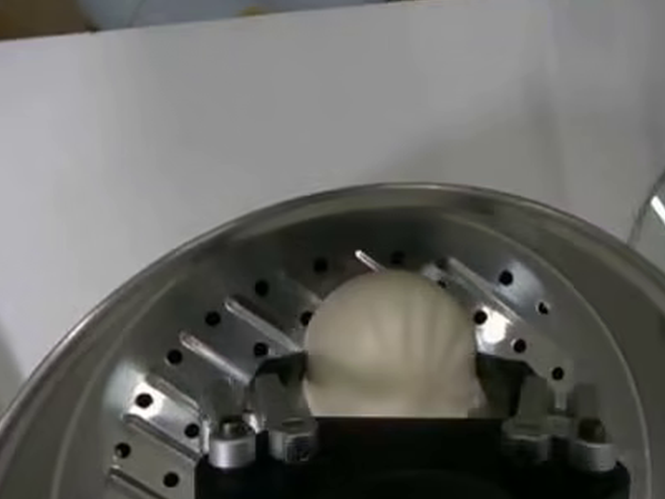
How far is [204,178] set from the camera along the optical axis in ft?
1.26

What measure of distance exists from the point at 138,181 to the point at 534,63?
305mm

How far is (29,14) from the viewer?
1071mm

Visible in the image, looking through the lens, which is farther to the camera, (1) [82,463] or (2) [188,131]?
(2) [188,131]

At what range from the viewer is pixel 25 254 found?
37.3 cm

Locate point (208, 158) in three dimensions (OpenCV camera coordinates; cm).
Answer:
(-8.5, -6.3, 38.5)

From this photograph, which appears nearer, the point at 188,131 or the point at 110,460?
the point at 110,460

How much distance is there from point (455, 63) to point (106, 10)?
2.205 feet

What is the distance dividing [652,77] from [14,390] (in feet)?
1.73

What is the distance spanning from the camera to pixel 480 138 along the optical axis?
16.12 inches

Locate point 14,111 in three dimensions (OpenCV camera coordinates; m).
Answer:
(-0.206, -0.090, 0.368)

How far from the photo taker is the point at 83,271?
1.239 ft

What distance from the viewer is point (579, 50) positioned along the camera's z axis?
417 mm

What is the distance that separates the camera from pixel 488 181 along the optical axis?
1.353 feet

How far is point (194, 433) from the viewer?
0.26 meters

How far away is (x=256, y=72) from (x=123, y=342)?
22.9 cm
